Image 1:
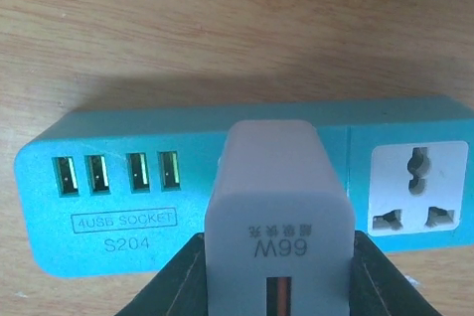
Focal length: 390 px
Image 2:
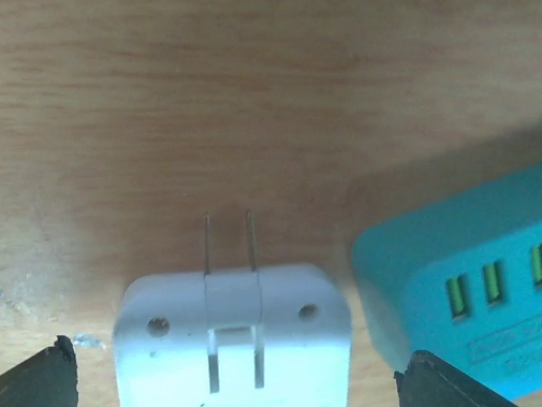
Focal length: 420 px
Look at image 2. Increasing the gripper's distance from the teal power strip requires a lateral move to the left.
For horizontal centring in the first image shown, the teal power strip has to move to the right.
